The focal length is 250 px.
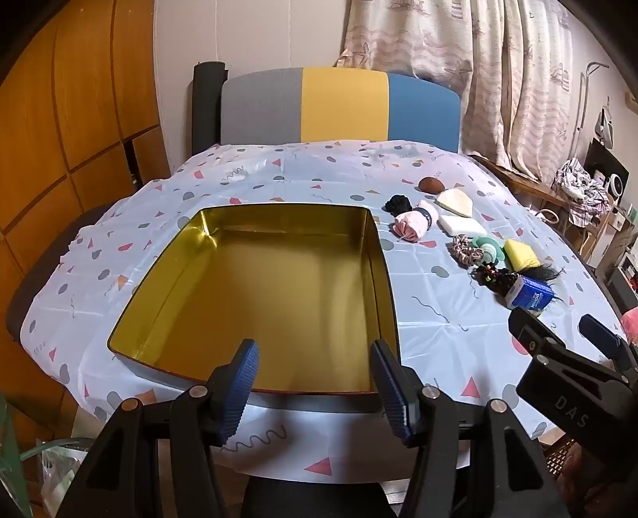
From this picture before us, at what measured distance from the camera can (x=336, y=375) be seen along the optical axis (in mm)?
223

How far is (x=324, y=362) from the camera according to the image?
0.233m

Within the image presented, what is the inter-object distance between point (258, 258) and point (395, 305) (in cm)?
19.9

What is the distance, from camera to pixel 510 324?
119 millimetres

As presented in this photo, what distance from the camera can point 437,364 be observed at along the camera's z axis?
0.736 feet

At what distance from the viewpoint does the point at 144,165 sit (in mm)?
1009

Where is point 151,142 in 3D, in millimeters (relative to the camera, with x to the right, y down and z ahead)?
(-929, -778, 1020)

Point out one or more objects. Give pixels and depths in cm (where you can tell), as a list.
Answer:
- empty gold-lined tin box (223,239): 38.7 cm
- blue tissue pack (530,295)
- rolled pink towel (410,225): 36.9 cm
- wooden cabinet (63,118)

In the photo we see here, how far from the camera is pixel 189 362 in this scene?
22.6 cm

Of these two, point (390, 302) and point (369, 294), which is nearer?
point (390, 302)

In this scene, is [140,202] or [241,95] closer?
[140,202]

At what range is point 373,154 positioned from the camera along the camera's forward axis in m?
0.803

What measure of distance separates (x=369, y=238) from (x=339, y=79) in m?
0.920

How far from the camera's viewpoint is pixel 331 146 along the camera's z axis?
89.2 centimetres

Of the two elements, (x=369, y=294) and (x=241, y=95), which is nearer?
(x=369, y=294)

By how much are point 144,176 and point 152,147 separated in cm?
18.9

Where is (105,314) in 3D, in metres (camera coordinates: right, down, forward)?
(-0.310, 0.054, 0.265)

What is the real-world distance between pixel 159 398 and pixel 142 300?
0.379 feet
